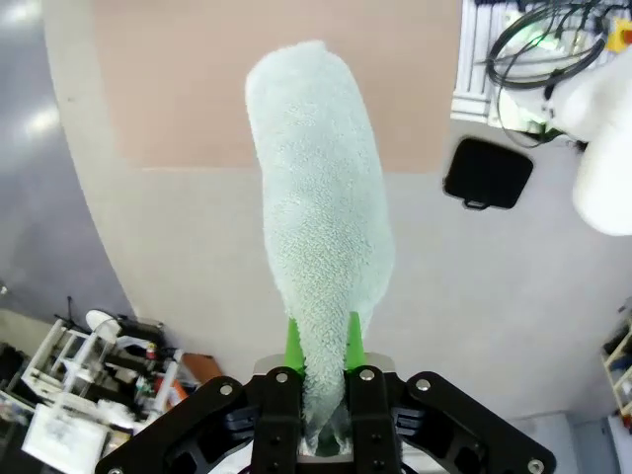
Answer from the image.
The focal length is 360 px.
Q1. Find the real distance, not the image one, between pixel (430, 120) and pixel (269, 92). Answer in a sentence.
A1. My estimate is 0.410 m.

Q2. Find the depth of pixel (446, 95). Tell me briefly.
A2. Around 0.492 m.

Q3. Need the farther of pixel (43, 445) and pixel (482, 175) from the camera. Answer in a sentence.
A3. That's pixel (43, 445).

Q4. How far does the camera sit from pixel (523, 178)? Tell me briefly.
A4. Depth: 1.419 m.

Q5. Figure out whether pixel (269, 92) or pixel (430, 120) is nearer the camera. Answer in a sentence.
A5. Pixel (269, 92) is nearer.

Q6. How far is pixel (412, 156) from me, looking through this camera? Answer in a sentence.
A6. It's about 0.562 m away.

